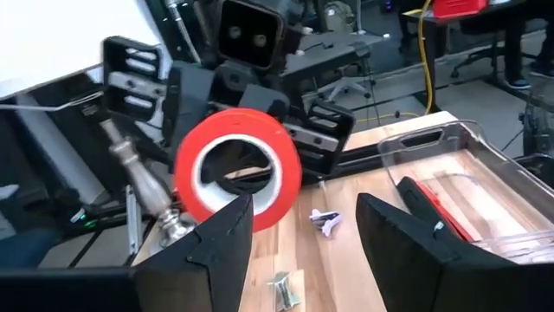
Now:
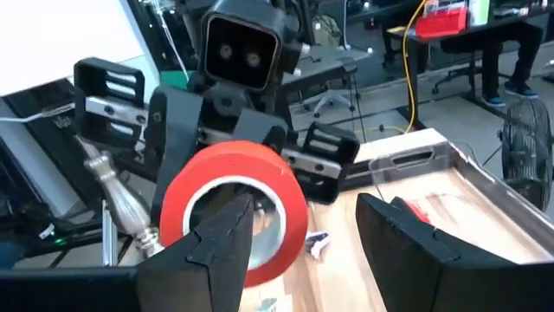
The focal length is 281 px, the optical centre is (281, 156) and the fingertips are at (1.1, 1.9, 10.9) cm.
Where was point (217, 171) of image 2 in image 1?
[223, 129]
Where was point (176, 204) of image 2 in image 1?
[187, 158]
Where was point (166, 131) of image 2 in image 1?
[181, 100]
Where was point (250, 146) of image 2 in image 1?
[253, 112]
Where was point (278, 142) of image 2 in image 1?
[280, 115]
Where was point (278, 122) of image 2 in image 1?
[280, 97]
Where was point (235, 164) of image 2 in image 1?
[238, 123]
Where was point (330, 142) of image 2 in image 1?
[329, 119]
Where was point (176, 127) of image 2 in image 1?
[189, 98]
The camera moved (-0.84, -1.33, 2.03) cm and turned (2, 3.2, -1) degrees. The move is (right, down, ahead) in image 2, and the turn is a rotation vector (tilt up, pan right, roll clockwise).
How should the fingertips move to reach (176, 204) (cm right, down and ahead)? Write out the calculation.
Match in image 1: (187, 158)
Lens distortion: small
Without the rotation = (187, 158) rotated by (-2, -3.2, 1) degrees = (169, 166)
Disparity in y = 166 - 204 = -38 px
Pixels from centre = 166 - 156 = 10 px
Depth = (focal length × move down - pixels from centre × move ahead) / disparity = (281 × (-1.33) - 10 × 2.03) / (-38) = (-373.73 - 20.3) / (-38) = -394.03 / (-38) = 10.4 cm
Right of the camera = (x - centre x) × depth / focal length = (176 - 281) × 10.4 / 281 = -3.9 cm
Down from the camera = (y - centre y) × depth / focal length = (204 - 156) × 10.4 / 281 = 1.8 cm
Offset = (right, down, depth) - fingertips = (-3.9, 1.8, 10.4) - (1.1, 1.9, 10.9) = (-5.0, -0.1, -0.5) cm
If I closed now, would that point be between the fingertips? maybe
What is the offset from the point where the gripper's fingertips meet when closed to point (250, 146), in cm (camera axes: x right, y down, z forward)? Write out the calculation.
Match in image 1: (253, 112)
Lens distortion: small
Without the rotation = (253, 112) rotated by (-2, -3.2, 1) degrees = (238, 121)
Disparity in y = 121 - 146 = -25 px
Pixels from centre = 121 - 156 = -35 px
Depth = (focal length × move down - pixels from centre × move ahead) / disparity = (281 × (-1.33) - (-35) × 2.03) / (-25) = (-373.73 - (-71.05)) / (-25) = -302.68 / (-25) = 12.1 cm
Right of the camera = (x - centre x) × depth / focal length = (250 - 281) × 12.1 / 281 = -1.3 cm
Down from the camera = (y - centre y) × depth / focal length = (146 - 156) × 12.1 / 281 = -0.4 cm
Offset = (right, down, depth) - fingertips = (-1.3, -0.4, 12.1) - (1.1, 1.9, 10.9) = (-2.4, -2.3, 1.2) cm
If I closed now, would that point be between the fingertips? no
